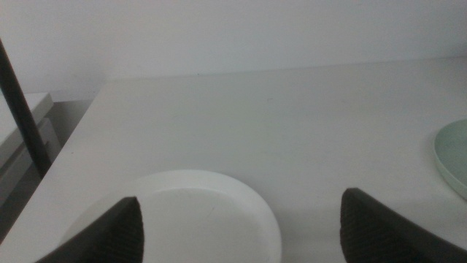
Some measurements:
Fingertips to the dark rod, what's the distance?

362 mm

